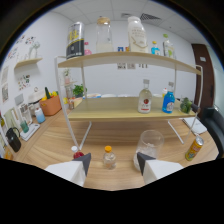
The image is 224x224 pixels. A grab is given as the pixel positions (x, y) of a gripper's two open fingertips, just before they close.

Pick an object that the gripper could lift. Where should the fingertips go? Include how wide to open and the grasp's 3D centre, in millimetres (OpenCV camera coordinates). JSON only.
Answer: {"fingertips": [[71, 157], [82, 152]], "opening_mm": 40, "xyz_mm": [-104, 128, 227]}

